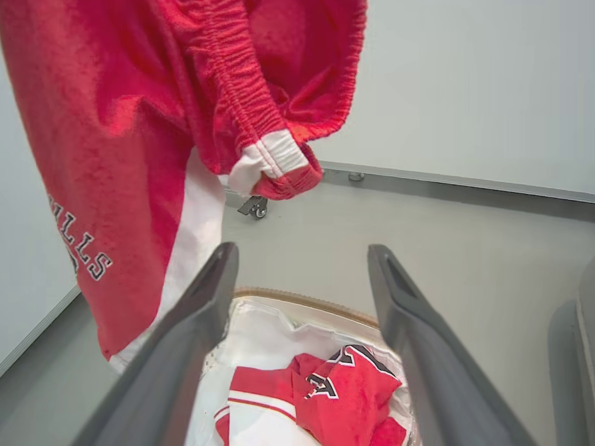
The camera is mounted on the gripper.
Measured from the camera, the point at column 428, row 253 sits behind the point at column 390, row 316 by 55 cm.
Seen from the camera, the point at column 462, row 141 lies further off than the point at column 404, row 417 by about 27 cm.
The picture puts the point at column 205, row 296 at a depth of 9 cm.
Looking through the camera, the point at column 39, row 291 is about 51 cm away.
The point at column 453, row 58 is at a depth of 52 cm.
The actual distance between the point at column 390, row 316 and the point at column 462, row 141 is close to 62 cm.
